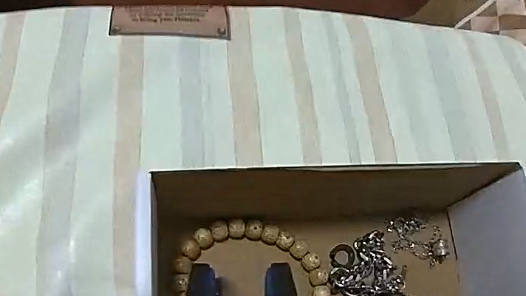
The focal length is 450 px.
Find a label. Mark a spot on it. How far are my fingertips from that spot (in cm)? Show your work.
Where the fingertips would meet: pixel (234, 275), depth ≈ 13.1 cm
Label: pixel (170, 21), depth ≈ 26.5 cm
Forward = object depth − fingertip depth = 26.5 − 13.1 = 13.4 cm
Right of the fingertips ≈ -3.9 cm
Down from the fingertips ≈ -11.8 cm
Distance = √(forward² + right² + down²) = √(13.4² + (-3.9)² + (-11.8)²) = 18.3 cm
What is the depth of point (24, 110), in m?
0.231
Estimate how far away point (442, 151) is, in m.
0.262
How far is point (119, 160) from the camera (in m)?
0.229
